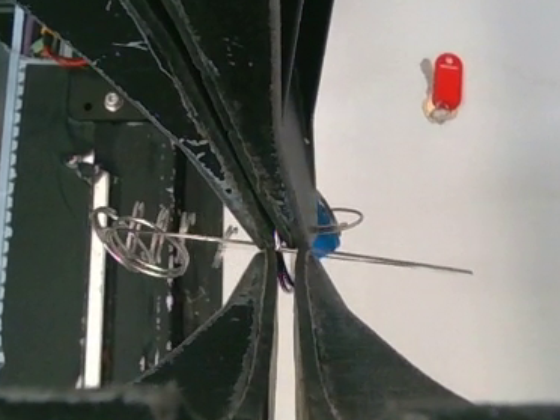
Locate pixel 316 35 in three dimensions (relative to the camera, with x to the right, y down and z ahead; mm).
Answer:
(8, -40, 146)

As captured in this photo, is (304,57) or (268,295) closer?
(268,295)

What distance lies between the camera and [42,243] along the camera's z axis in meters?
0.470

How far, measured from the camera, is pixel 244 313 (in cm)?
10.4

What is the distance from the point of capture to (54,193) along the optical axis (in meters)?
0.477

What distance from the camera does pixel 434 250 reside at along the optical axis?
1.581 feet

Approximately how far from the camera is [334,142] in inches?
19.58

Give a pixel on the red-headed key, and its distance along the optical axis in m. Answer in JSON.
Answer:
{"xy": [446, 82], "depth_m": 0.497}

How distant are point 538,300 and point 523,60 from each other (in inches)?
7.50

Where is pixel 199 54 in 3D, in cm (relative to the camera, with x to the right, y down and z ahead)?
(-1.3, -2.4, 10.1)

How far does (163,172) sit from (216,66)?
0.389 m

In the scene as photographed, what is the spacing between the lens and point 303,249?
0.474 ft

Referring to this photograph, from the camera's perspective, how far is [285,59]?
120mm

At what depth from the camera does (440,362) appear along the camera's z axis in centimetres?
46.6

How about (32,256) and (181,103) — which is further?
(32,256)

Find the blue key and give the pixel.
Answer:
(324, 232)

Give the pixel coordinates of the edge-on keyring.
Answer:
(404, 262)

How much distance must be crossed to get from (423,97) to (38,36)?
30.4 cm

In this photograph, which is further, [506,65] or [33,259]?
[506,65]

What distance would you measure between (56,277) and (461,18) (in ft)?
1.220
